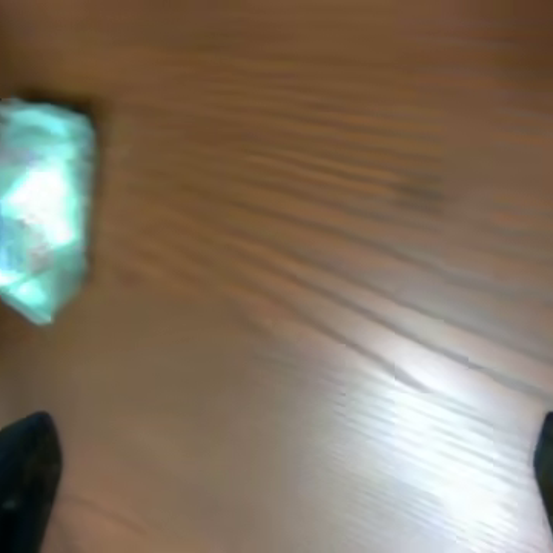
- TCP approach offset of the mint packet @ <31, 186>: 21.6 cm.
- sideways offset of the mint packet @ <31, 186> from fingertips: Left by 15.6 cm.
